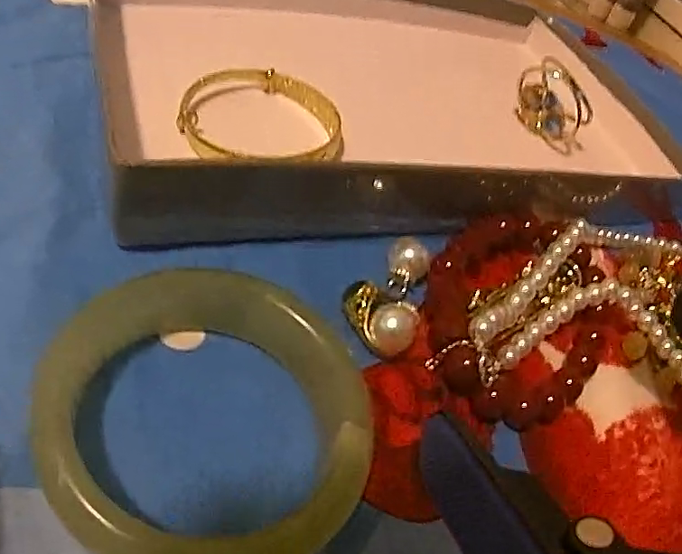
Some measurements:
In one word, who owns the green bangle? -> Unknown
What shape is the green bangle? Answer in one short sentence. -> It is a round ring.
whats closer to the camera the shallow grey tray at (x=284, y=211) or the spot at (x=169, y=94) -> shallow grey tray at (x=284, y=211)
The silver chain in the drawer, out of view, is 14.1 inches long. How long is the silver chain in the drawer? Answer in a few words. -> 14.1 inches long
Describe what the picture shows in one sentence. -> Various pieces of jewellery, including bangles and strings of beads, lie on a blue cloth with red patterns, with some of them inside an open box.
